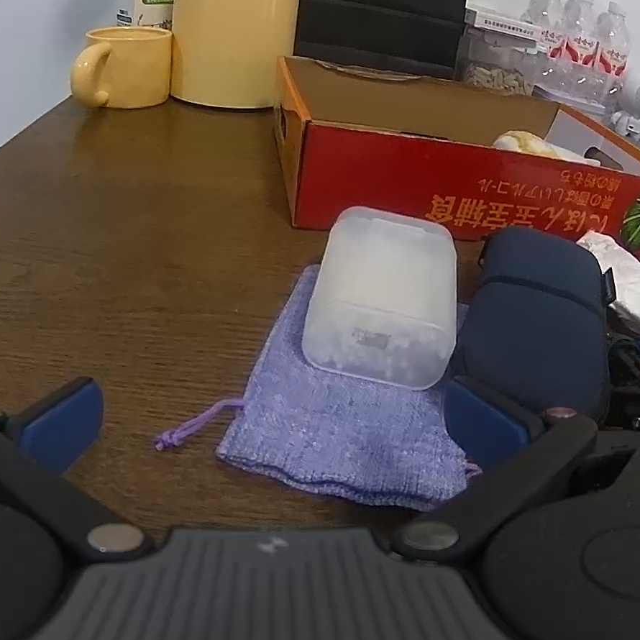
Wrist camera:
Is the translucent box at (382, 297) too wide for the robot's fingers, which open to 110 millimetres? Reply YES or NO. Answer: NO
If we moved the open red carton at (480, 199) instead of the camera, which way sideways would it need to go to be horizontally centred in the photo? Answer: left
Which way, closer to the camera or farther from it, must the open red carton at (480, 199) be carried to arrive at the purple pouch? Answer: closer
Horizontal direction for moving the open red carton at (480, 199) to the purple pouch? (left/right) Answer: left
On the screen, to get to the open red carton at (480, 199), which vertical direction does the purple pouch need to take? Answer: up
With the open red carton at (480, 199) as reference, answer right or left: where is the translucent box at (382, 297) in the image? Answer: left
